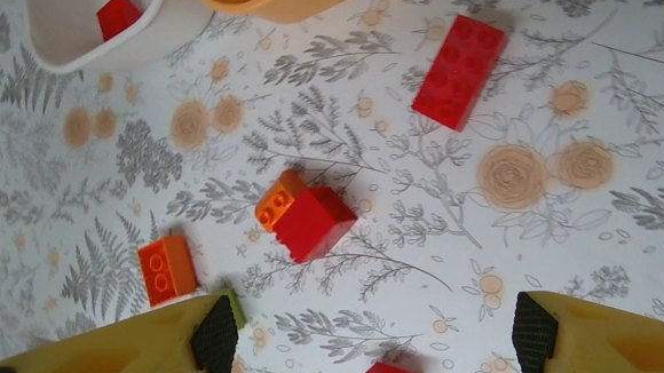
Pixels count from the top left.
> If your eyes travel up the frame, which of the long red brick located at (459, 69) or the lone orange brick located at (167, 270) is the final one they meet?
the long red brick
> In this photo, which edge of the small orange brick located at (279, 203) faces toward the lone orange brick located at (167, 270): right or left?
left
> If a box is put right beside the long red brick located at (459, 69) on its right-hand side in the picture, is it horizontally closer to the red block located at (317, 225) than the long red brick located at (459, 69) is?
no
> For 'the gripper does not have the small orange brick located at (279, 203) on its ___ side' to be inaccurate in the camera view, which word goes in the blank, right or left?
left
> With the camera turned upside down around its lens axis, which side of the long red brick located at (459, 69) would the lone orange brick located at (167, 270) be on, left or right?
right
